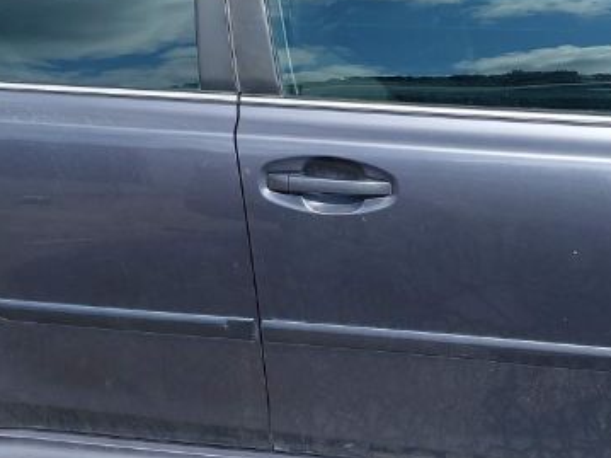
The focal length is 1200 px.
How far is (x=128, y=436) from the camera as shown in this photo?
2.99 m

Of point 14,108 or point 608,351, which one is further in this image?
point 14,108

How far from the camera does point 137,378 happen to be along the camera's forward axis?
290 centimetres

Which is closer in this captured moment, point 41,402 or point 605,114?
point 605,114

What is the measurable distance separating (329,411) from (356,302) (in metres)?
0.30

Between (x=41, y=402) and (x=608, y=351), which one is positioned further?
(x=41, y=402)

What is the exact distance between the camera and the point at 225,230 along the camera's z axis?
2653mm

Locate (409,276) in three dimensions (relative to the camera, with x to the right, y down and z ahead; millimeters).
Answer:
(218, 100, 2517)

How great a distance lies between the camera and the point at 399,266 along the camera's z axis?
2.52 meters

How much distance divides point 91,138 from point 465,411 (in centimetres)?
104

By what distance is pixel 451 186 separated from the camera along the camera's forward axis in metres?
2.45

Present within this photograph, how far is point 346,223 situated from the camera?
255 cm

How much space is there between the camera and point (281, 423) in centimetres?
280

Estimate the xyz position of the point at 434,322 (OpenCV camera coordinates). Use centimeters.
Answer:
(27, 20, 253)

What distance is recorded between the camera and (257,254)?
8.65 feet

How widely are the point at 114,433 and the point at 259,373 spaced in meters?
0.47

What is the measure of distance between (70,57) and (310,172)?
2.33 feet

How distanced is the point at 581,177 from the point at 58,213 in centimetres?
120

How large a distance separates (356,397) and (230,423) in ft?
1.11

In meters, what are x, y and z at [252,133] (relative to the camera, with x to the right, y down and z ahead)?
(-0.11, -0.21, 2.63)

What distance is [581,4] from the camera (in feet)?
8.20
